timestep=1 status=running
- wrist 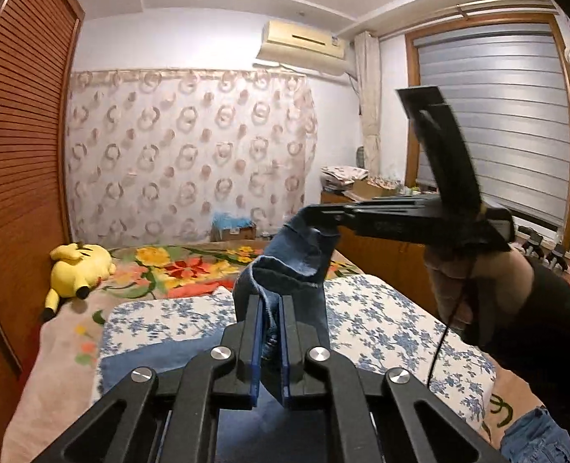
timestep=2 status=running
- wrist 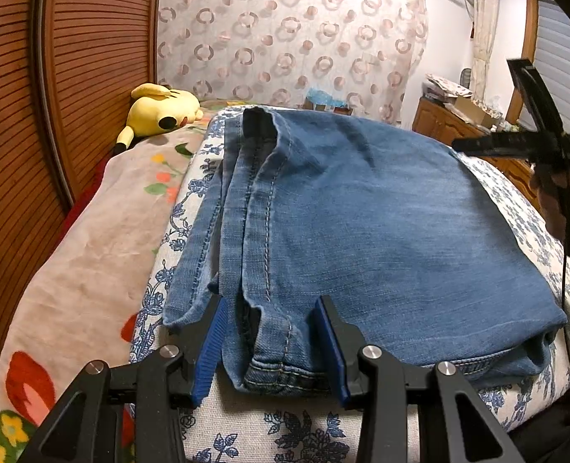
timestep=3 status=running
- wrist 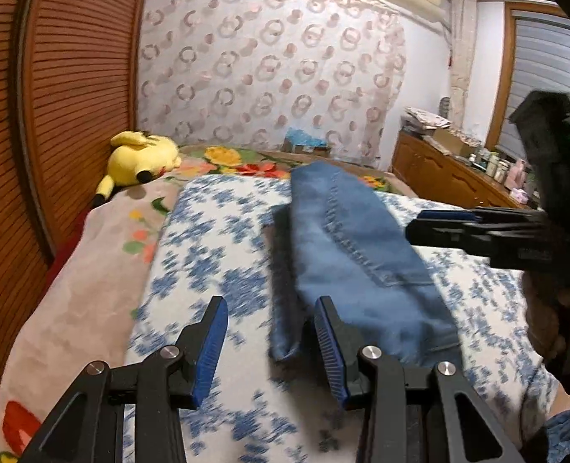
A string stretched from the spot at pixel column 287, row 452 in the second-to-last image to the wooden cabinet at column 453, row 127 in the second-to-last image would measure 210.5 cm.
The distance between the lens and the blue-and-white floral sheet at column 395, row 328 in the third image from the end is 45.0 cm.
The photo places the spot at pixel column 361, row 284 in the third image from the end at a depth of 62.2 cm.
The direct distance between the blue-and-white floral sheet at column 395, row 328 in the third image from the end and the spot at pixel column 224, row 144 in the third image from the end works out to 192.0 cm.
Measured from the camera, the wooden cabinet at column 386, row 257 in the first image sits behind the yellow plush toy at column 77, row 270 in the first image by 98.9 cm.
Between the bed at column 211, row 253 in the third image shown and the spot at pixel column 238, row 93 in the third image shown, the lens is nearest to the bed at column 211, row 253 in the third image shown.
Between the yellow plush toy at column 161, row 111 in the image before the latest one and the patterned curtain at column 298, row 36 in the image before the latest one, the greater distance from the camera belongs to the patterned curtain.
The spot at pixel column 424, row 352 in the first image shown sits 37.5 cm from the camera.
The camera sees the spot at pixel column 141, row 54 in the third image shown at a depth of 141.9 cm.
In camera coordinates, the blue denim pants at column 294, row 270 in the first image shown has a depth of 15.9 cm.
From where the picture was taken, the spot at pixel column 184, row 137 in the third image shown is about 188.6 cm away.
